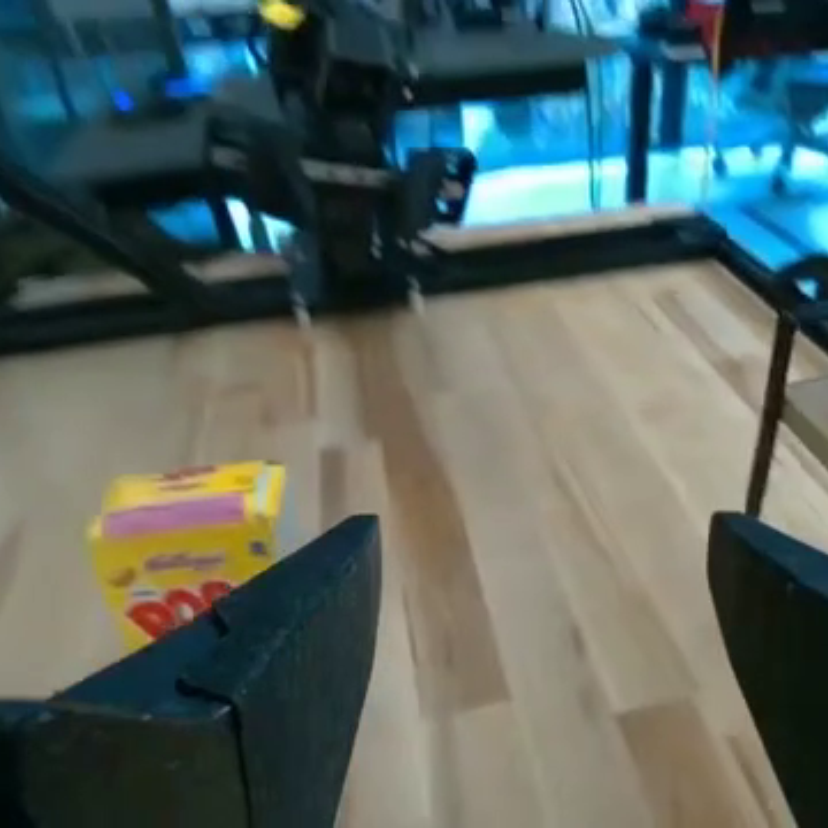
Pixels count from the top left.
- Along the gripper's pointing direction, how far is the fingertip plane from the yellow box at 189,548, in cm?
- about 16.1 cm
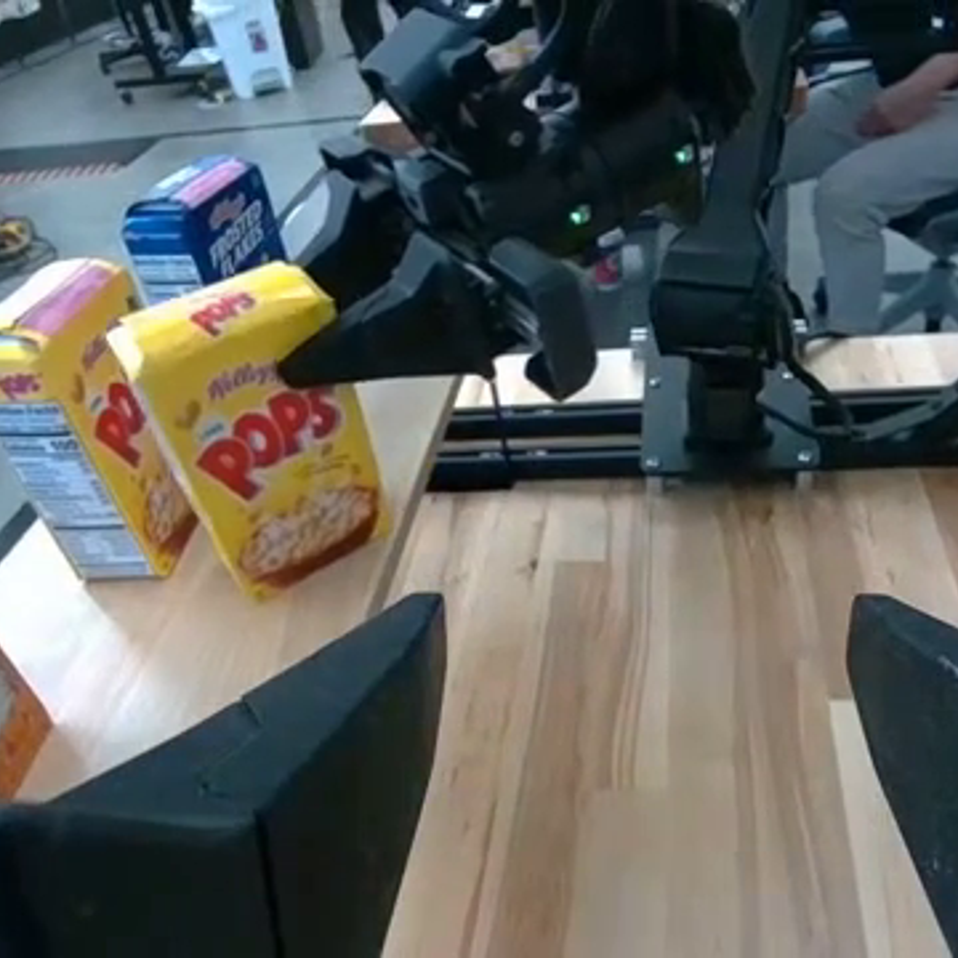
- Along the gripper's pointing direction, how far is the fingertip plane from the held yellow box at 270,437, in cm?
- about 23.4 cm
